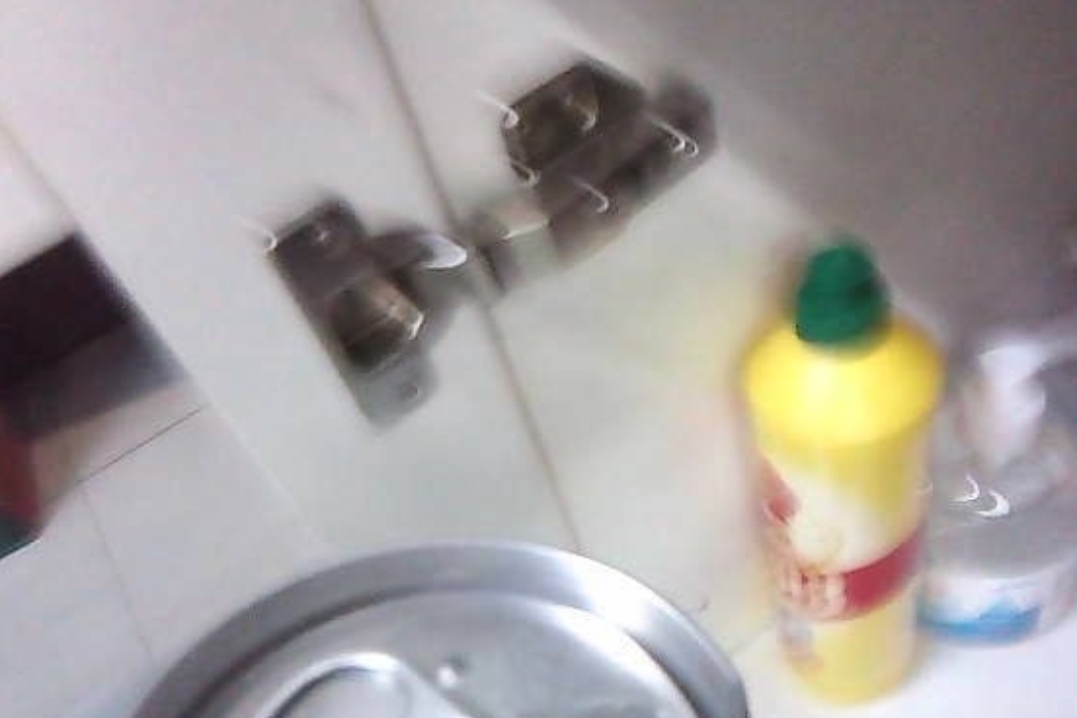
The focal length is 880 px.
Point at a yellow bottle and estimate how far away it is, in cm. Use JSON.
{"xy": [843, 381], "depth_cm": 29.4}
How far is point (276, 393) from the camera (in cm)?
21.8
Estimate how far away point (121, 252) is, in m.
0.178
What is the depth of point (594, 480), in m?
0.316
